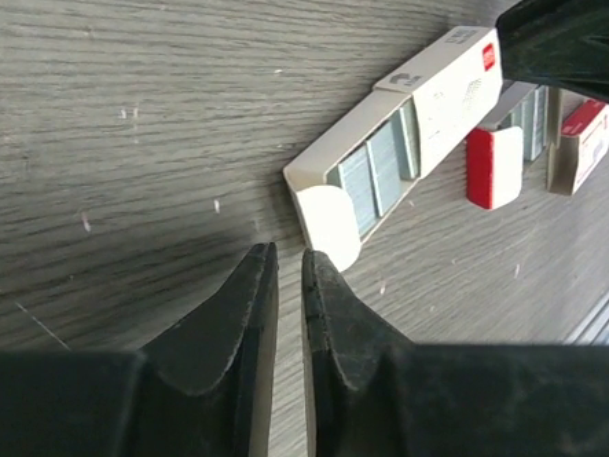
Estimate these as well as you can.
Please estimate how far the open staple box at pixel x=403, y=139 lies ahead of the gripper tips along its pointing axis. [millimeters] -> The open staple box at pixel x=403, y=139 is 40 millimeters ahead.
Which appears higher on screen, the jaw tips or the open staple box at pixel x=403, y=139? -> In the camera image, the open staple box at pixel x=403, y=139 appears higher than the jaw tips.
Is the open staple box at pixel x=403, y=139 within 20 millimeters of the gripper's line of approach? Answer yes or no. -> no
